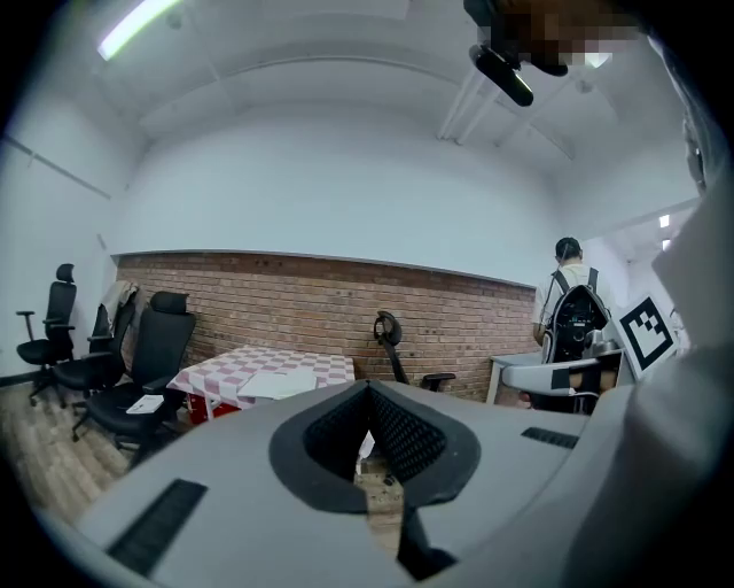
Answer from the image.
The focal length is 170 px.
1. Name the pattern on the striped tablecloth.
It's checkered, not striped.
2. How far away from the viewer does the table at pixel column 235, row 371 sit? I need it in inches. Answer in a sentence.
In camera coordinates, the table at pixel column 235, row 371 has a depth of 26.4 inches.
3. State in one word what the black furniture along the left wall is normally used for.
Sitting
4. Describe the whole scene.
A wide-angle view shows an indoor room with white upper walls, a strip of brick and a wood-look floor. Black office chairs stand on the left near a table with a patterned cloth, and a person wearing a backpack stands on the right. Parts of a grey gripper fill the foreground, and a black and white square marker is visible on the right.
